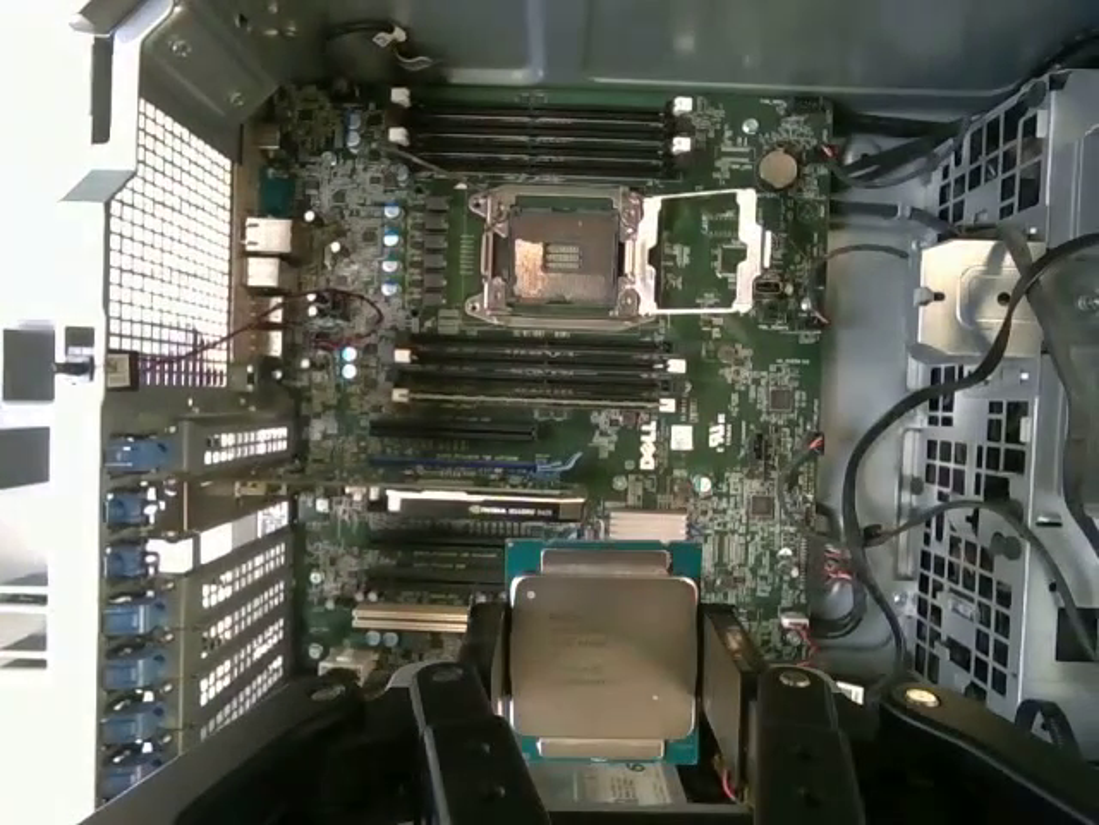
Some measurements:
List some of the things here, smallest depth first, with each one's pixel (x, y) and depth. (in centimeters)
- metal CPU socket: [593, 657], 15.6 cm
- black cable: [1053, 719], 29.3 cm
- black cable: [1003, 509], 30.1 cm
- black cable: [382, 33], 31.5 cm
- black cable: [814, 444], 35.5 cm
- black cable: [936, 224], 36.5 cm
- metal CPU socket: [550, 256], 36.6 cm
- black cable: [816, 286], 36.8 cm
- green computer motherboard: [565, 313], 36.8 cm
- black cable: [825, 629], 37.3 cm
- black cable: [845, 119], 37.6 cm

